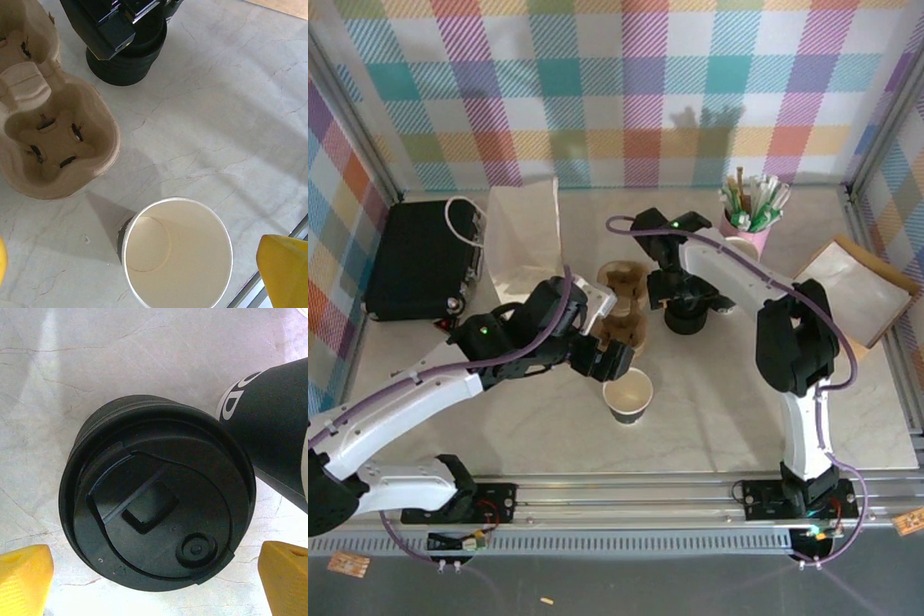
**gripper has to go right for the pulp cup carrier at pixel (49, 138)?**
no

**how far do I still have to push forward to be even with the pulp cup carrier at pixel (49, 138)
Measure in millimetres. Leave out the unit.**
179

